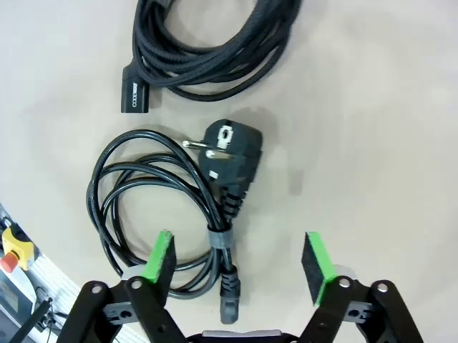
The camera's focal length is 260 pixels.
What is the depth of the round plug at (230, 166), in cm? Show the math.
Actual span ≈ 3.5 cm
Opposite edges: (208, 180), (260, 149)
Span in the image = sqrt((260 - 208)^2 + (180 - 149)^2) = 61 px
Depth = focal length * actual span / span in the image = 260 * 3.5 / 61 = 14.9 cm
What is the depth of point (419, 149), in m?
0.15
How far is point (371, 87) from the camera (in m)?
0.14
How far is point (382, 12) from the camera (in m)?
0.12
